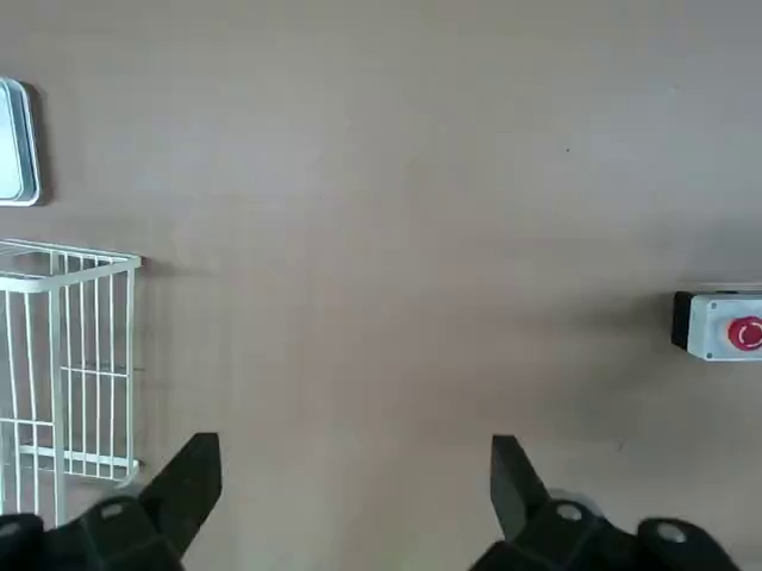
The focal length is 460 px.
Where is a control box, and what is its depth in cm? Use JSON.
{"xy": [716, 324], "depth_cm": 51.2}
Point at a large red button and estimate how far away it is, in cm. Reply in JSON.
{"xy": [744, 332], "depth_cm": 49.9}
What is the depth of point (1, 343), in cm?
62.3
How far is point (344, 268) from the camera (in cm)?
58.4
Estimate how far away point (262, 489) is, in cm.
65.4
